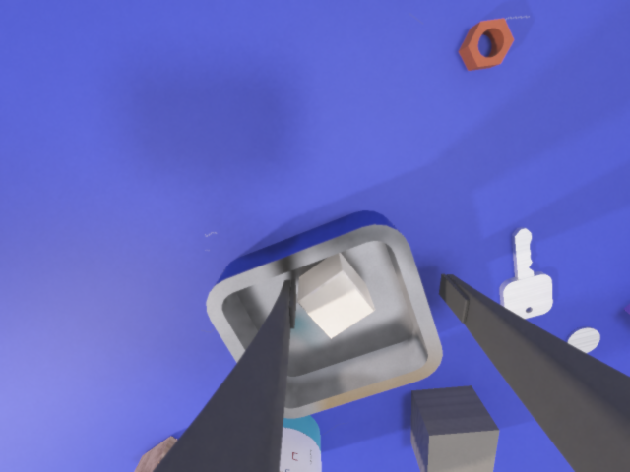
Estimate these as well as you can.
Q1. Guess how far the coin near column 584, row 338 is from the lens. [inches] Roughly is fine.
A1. 7

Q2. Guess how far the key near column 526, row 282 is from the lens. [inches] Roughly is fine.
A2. 6

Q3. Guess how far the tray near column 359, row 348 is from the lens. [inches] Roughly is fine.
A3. 7

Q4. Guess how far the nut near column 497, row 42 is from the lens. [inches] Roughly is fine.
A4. 5

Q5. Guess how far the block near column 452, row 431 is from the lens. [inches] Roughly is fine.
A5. 6

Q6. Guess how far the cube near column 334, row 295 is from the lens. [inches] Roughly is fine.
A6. 5

